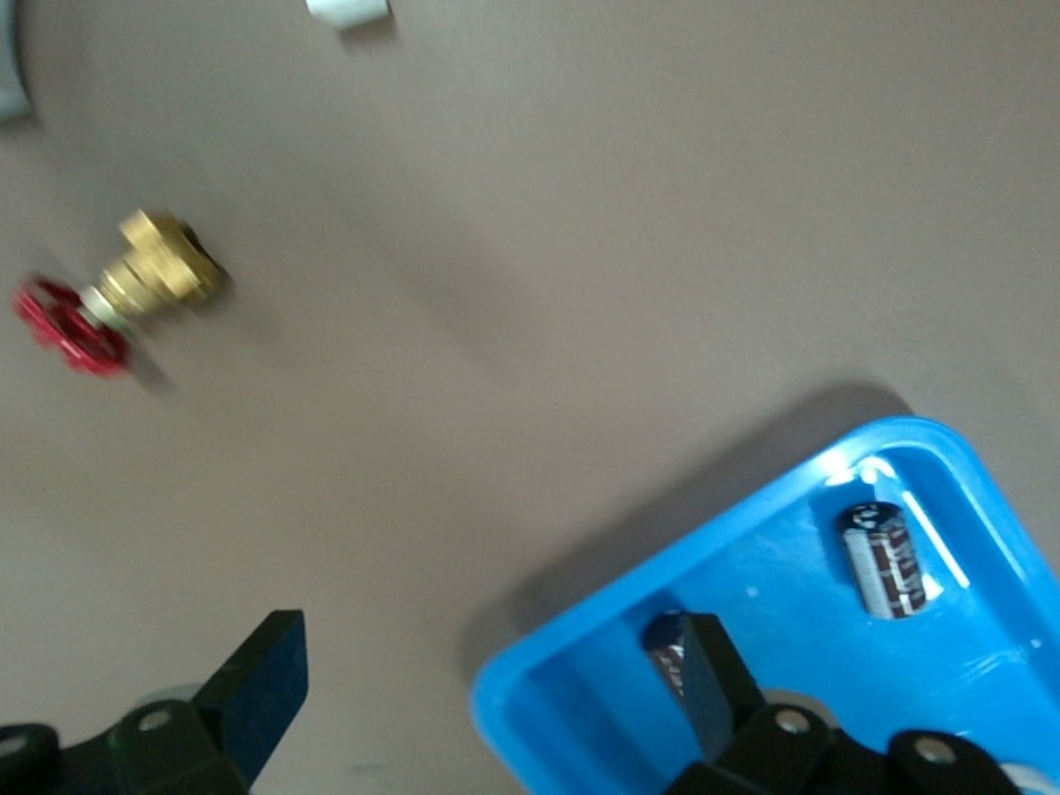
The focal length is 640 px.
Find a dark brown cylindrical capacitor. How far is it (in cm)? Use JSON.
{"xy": [878, 542], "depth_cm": 28.2}
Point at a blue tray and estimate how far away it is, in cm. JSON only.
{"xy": [572, 704], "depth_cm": 34.4}
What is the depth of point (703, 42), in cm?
26.9
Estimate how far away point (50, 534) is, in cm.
34.6
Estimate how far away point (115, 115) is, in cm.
29.2
